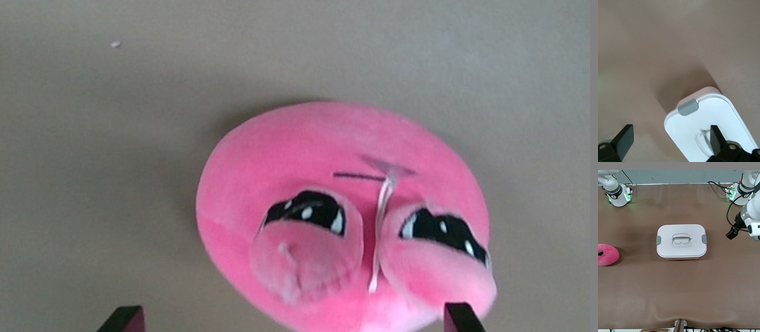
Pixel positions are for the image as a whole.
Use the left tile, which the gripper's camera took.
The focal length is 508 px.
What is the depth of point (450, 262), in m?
0.216
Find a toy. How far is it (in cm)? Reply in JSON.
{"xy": [339, 193], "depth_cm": 24.9}
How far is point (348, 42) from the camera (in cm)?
37.7
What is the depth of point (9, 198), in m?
0.402
